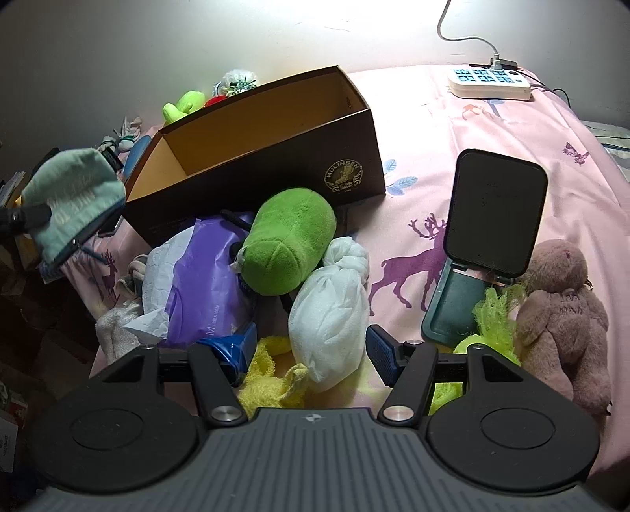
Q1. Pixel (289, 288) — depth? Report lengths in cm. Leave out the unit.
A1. 22.3

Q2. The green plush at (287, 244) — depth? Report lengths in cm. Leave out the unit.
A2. 21.5

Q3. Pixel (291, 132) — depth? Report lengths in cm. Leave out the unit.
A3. 46.4

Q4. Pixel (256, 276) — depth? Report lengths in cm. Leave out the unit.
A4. 21.4

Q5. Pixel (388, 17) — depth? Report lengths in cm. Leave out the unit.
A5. 48.1

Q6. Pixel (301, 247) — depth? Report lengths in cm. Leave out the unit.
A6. 22.9

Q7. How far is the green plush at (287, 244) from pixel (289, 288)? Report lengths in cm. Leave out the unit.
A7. 3.4

